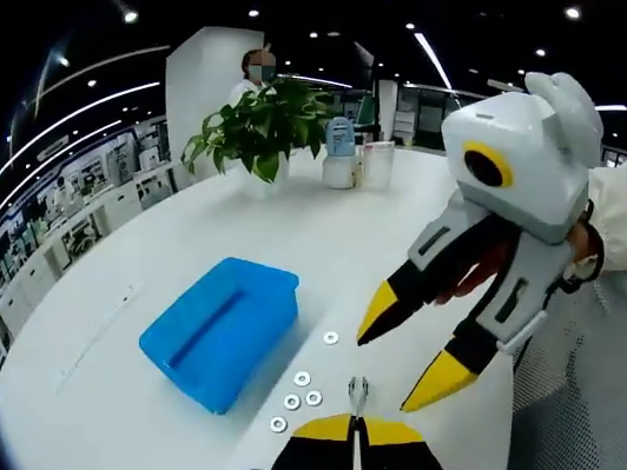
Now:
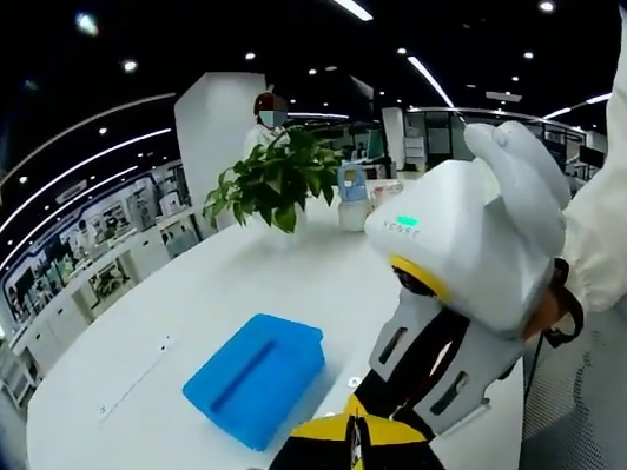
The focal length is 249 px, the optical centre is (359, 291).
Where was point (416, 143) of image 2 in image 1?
[407, 117]
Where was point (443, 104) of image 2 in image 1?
[441, 84]
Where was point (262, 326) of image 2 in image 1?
[232, 271]
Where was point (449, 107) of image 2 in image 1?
[447, 88]
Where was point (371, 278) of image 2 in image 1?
[354, 233]
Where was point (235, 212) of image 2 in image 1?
[214, 158]
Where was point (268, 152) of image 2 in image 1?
[258, 99]
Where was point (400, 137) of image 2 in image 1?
[391, 109]
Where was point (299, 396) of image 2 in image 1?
[268, 351]
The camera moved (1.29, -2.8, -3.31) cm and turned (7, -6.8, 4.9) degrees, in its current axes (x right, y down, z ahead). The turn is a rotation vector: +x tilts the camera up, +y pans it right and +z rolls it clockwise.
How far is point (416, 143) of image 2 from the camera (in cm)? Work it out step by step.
In image 1: (407, 117)
Lens distortion: too large to triangulate
Estimated depth ≈ 458.8 cm
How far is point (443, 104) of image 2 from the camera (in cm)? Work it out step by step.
In image 1: (441, 84)
Lens distortion: too large to triangulate
Estimated depth ≈ 399.1 cm
